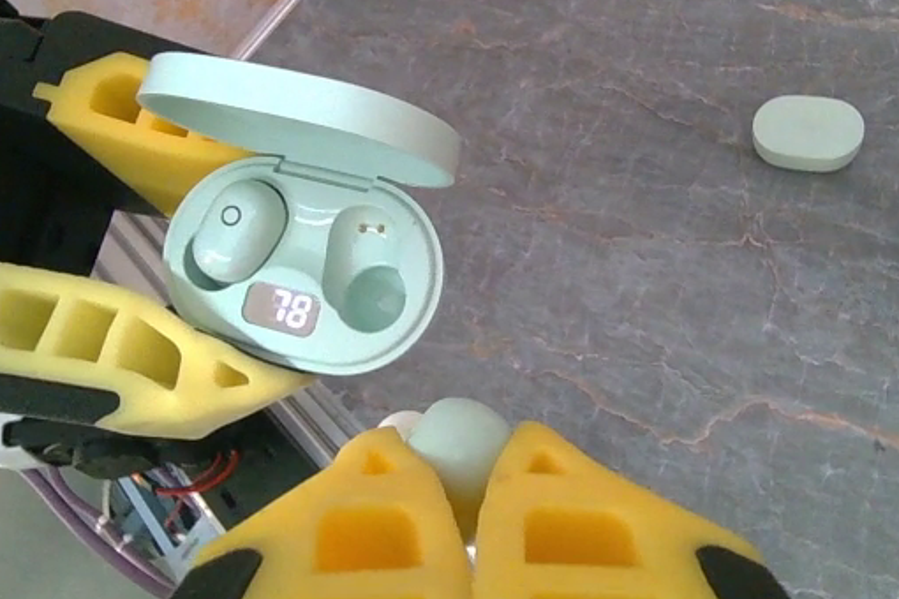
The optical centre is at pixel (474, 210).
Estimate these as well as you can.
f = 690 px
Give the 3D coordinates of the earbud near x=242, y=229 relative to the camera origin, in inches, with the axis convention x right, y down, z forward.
(-1.8, 0.2, 5.5)

